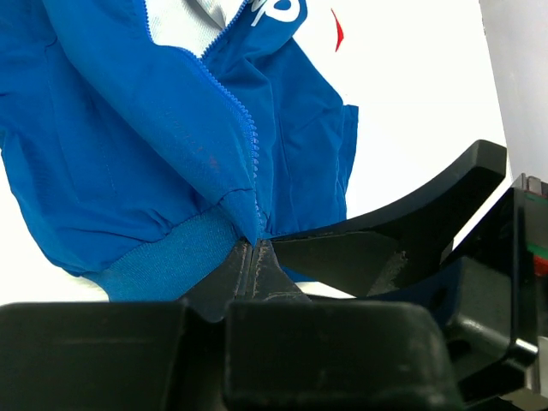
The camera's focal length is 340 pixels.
**Question:** In standard pixel coordinates, does the zipper located at (248, 126) have a smaller x-coordinate than the ribbed hem located at (157, 271)?
**Answer:** no

**Question:** Is a small leftward camera yaw a good way to centre the ribbed hem located at (157, 271)?
**Answer:** yes

